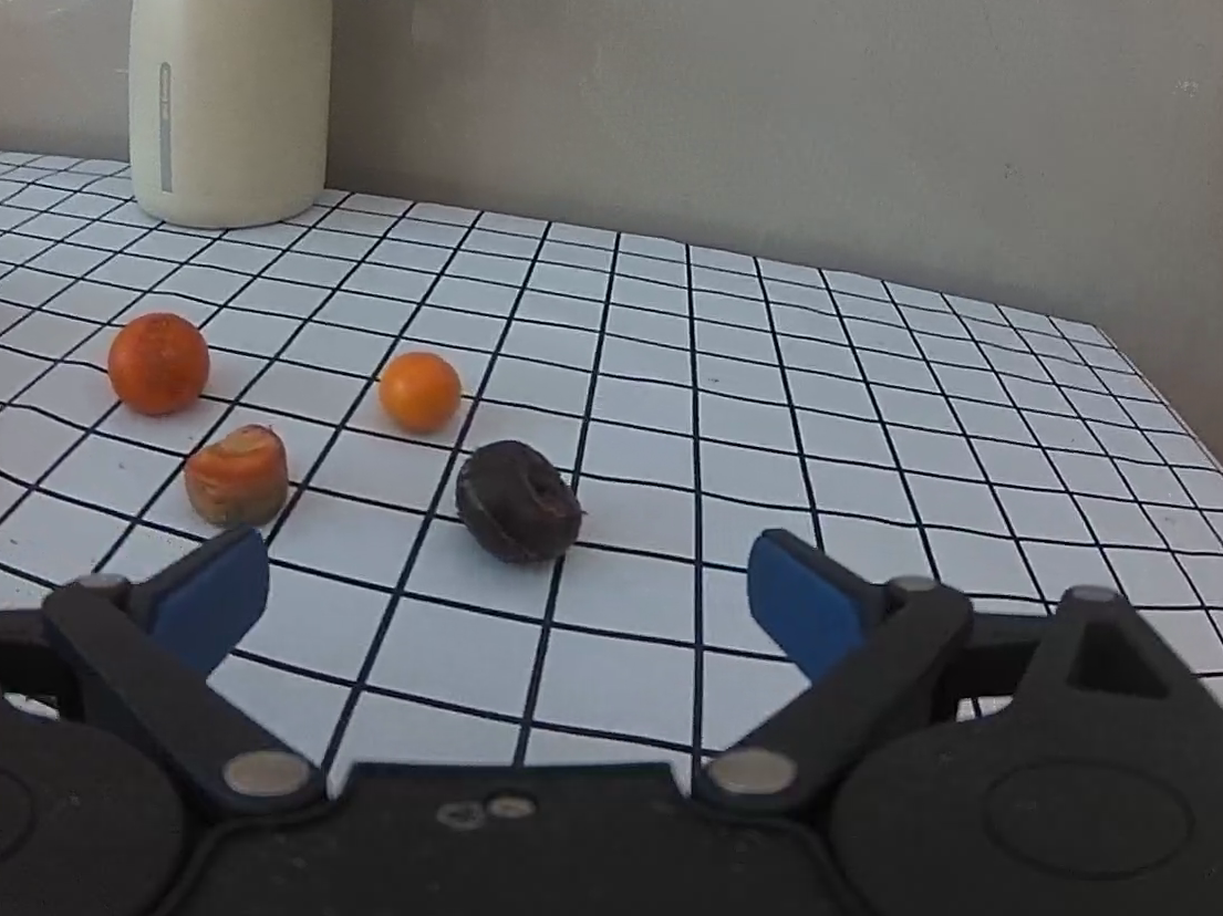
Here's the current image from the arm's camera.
If the orange located at (161, 352) rolls and bumps the dark fruit located at (518, 507), does the dark fruit located at (518, 507) get pushed left or right as the camera sees it?
right

A time-of-flight sensor at the camera times light round trips. Which gives the longer round trip: the jug or the orange located at (161, 352)?
the jug

Splitting the image down the middle and listing items per half, on which half's list, left or right, does the jug appear?
left

If the orange located at (161, 352) and the dark fruit located at (518, 507) exchange spots in this image, where does the orange located at (161, 352) sit relative to the dark fruit located at (518, 507), right or left?
right

If the hand sits mid-frame, which side of it, right or left, has more room to spare because of the jug?
right

If y counts upward from the bottom of the image, does max(y of the jug, y of the orange located at (161, 352)) equal the y of the jug?
yes

